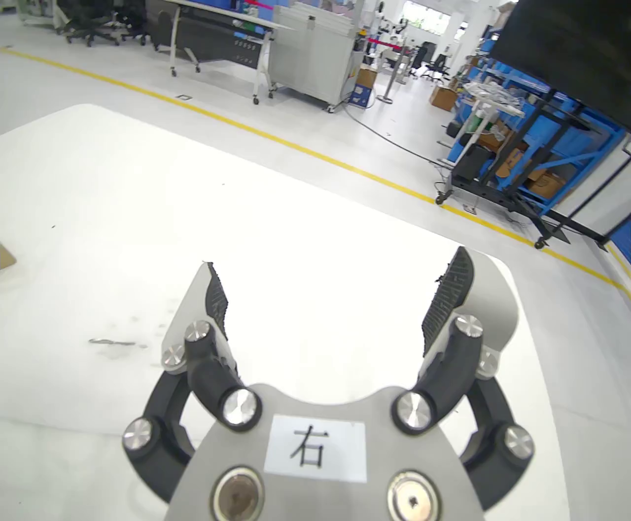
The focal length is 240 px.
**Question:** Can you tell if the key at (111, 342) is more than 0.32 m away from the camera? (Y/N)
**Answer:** N.

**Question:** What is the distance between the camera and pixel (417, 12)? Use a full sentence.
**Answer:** The camera's distance to pixel (417, 12) comes out to 4.85 m.

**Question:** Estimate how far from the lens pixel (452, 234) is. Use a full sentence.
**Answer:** The estimated depth of pixel (452, 234) from the camera is 1.76 m.

